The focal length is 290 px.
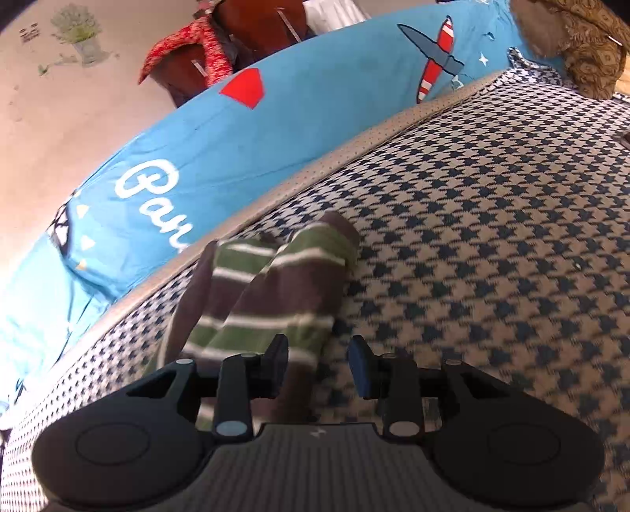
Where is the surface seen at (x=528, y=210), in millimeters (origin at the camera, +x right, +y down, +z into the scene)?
(179, -52, 199)

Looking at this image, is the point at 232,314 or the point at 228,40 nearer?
the point at 232,314

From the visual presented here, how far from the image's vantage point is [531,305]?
15.7 cm

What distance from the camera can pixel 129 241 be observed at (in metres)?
0.337

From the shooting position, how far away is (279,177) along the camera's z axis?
0.365 m

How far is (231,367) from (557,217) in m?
0.258

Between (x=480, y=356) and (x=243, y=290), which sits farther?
(x=243, y=290)

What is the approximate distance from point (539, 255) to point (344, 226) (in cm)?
15.6

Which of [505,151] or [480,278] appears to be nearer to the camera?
[480,278]

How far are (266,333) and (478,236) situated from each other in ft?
0.595

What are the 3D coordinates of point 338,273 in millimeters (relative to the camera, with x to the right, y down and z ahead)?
(15, 1, 210)

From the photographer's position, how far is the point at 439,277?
0.664 feet

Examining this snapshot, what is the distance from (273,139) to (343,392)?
308 millimetres

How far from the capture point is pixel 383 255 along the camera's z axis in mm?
235

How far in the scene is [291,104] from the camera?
0.336 metres

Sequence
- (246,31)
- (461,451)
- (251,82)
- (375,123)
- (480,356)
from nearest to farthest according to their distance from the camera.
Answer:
(461,451), (480,356), (251,82), (375,123), (246,31)

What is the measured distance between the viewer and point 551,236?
17.6cm

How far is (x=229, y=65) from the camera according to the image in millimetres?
842

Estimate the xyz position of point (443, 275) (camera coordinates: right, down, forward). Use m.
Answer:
(0.092, 0.002, 0.202)

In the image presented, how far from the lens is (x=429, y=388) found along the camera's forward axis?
0.084 metres

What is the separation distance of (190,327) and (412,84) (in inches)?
17.18

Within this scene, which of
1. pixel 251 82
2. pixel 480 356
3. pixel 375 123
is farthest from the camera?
pixel 375 123

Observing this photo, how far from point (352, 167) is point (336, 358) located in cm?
24.2
